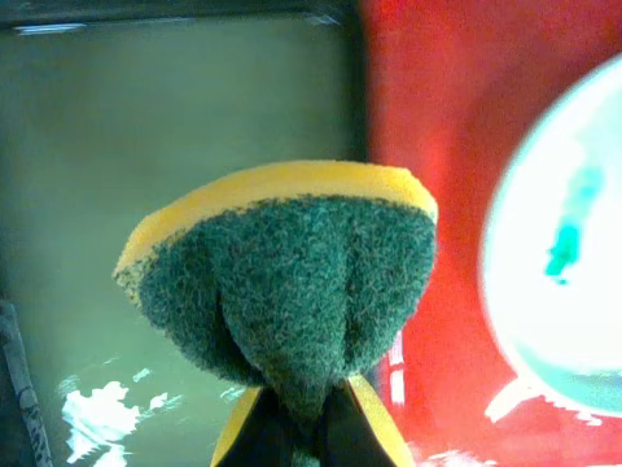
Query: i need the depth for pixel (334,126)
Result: 19.5 cm.
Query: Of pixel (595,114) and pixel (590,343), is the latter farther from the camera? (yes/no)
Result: Yes.
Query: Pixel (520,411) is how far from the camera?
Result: 23.9 cm.
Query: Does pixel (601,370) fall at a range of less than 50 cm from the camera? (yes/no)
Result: Yes.
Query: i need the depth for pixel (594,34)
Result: 19.1 cm.
